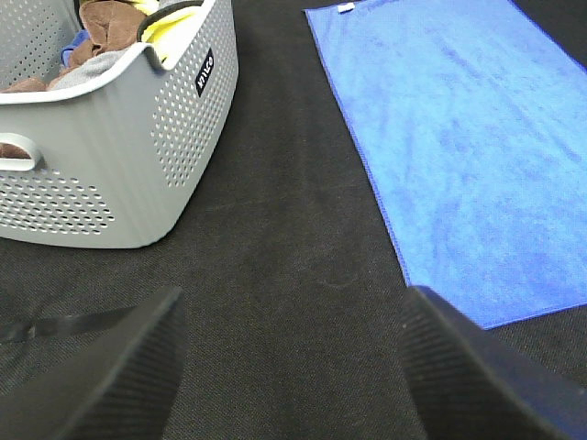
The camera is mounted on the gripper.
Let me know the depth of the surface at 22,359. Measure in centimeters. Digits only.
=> 36.9
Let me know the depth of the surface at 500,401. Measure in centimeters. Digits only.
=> 7.1
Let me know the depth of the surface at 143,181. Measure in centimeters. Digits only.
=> 37.9
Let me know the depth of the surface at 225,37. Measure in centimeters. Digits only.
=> 51.2
